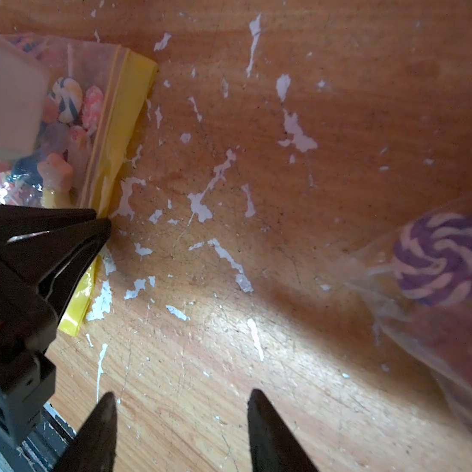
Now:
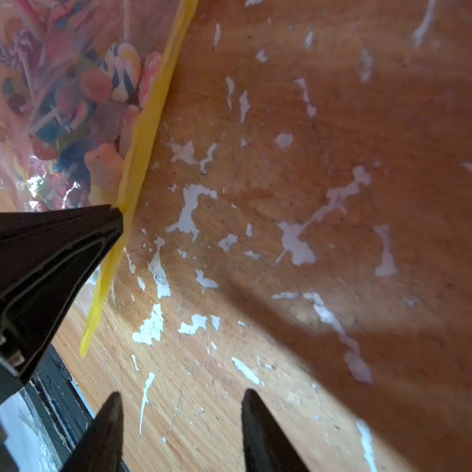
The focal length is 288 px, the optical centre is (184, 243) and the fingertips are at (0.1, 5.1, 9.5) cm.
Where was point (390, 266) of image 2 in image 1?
[252, 209]
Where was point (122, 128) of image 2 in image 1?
[69, 143]
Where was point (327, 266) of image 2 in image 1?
[219, 218]
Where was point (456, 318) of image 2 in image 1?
[287, 233]
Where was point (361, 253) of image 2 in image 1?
[236, 205]
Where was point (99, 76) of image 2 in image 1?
[48, 102]
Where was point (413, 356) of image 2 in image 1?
[270, 264]
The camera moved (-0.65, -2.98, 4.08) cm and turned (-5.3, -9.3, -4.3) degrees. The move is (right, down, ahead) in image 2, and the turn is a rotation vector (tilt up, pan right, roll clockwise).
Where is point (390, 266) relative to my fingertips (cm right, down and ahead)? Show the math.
Same point in image 1: (252, 209)
Lens distortion: small
Corrected for the turn = (252, 209) rotated by (5.3, 9.3, 4.3) degrees = (309, 186)
Parallax in x = 309 - 390 = -81 px
Pixels from centre = 309 - 184 = 125 px
Depth = (focal length * move right - pixels from centre * move ahead) / parallax = (288 * (-0.65) - 125 * 4.08) / (-81) = (-187.2 - 510) / (-81) = -697.2 / (-81) = 8.6 cm
Right of the camera = (x - centre x) * depth / focal length = (390 - 184) * 8.6 / 288 = 6.2 cm
Down from the camera = (y - centre y) * depth / focal length = (266 - 243) * 8.6 / 288 = 0.7 cm
Offset = (right, down, depth) - fingertips = (6.2, 0.7, 8.6) - (0.1, 5.1, 9.5) = (6.1, -4.4, -0.9) cm
Is that point where the fingertips would close? no
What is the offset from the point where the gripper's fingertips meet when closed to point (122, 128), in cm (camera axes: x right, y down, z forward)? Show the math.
Same point in image 1: (69, 143)
Lens distortion: small, but non-square pixels can throw off triangulation
Depth ≈ 14.9 cm
Right of the camera ≈ -3.2 cm
Down from the camera ≈ -5.5 cm
Offset = (right, down, depth) - fingertips = (-3.2, -5.5, 14.9) - (0.1, 5.1, 9.5) = (-3.3, -10.6, 5.4) cm
Is that point where the fingertips would close? no
